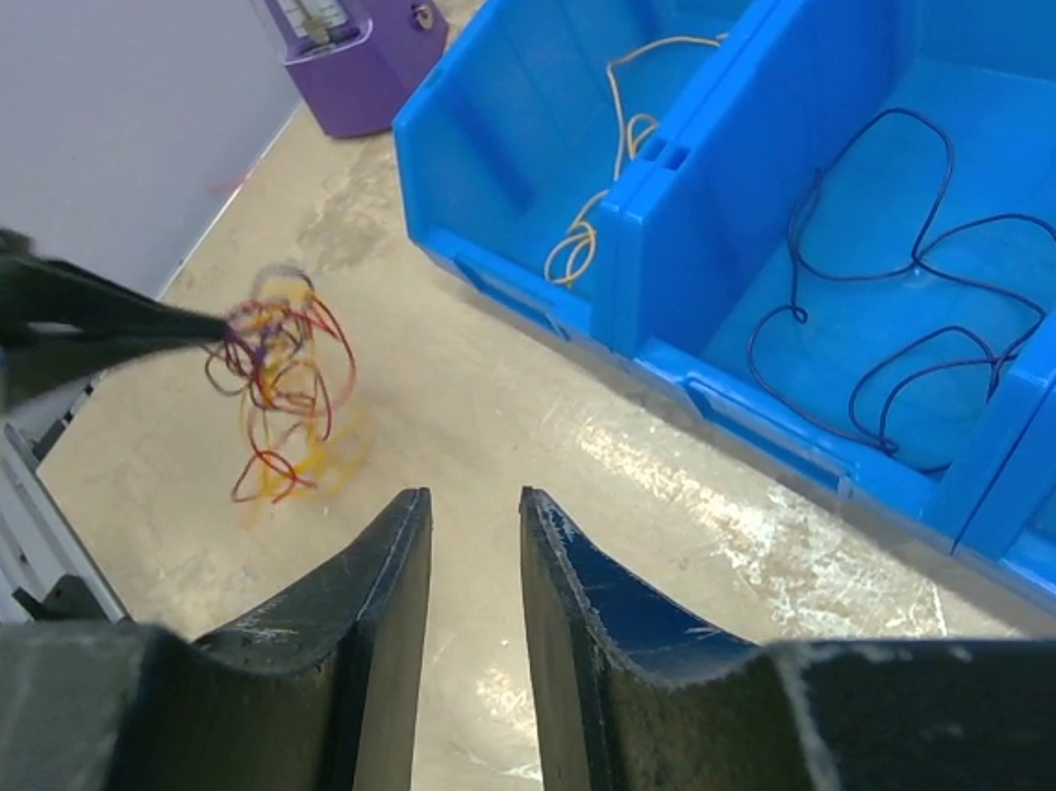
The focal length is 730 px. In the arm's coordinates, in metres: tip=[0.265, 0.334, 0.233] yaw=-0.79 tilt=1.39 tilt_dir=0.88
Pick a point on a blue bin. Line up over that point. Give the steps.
Blue bin: pixel (506, 136)
Where the gripper would land: (703, 662)
Gap right in the picture: about -0.055 m
Gap up in the picture: about 0.283 m
Picture right, in the arm's axes = (cos(yaw), sin(yaw)) = (cos(-0.79), sin(-0.79)) = (0.704, -0.710)
Picture up, in the arm's axes = (-sin(yaw), cos(yaw)) = (0.710, 0.704)
Move = gap right * picture right + gap up * picture up = -0.055 * (0.704, -0.710) + 0.283 * (0.710, 0.704) = (0.162, 0.238) m
Target = tip + move = (0.265, 0.334) + (0.162, 0.238) = (0.427, 0.572) m
Distance to move = sqrt(0.162^2 + 0.238^2) = 0.288 m
Lined up to begin with (within 0.02 m)? 0.288 >= 0.02, so no
